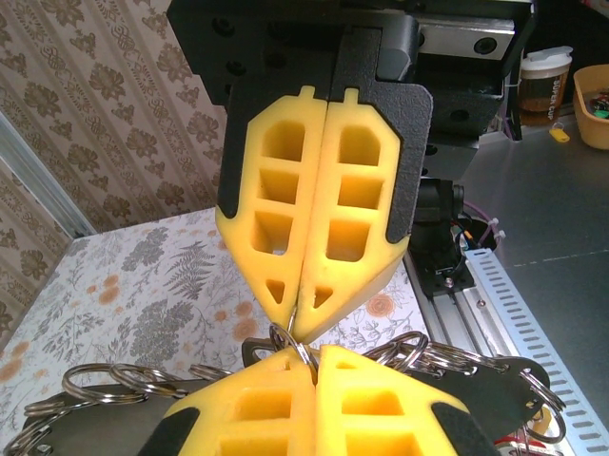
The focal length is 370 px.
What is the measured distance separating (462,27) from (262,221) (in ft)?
0.254

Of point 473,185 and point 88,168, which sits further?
point 88,168

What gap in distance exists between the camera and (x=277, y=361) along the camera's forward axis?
81 millimetres

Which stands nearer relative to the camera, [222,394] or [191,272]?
[222,394]

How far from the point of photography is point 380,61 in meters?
0.092

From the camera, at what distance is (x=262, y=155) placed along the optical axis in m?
0.095

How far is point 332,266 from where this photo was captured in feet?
0.301

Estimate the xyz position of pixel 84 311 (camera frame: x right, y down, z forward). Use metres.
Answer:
(-0.407, 0.150, 0.668)

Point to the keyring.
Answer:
(285,336)

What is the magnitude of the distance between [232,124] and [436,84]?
0.067 metres

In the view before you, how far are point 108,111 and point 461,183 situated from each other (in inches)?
28.02

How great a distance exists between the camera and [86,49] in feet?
2.203

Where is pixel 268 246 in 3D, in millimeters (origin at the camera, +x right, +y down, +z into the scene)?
(-11, 5, 108)

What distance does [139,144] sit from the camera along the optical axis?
798 mm

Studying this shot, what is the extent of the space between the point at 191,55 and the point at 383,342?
44.6cm

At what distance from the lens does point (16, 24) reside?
64.1 cm

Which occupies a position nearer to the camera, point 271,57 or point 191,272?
point 271,57

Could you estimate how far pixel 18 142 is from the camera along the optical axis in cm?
77.2
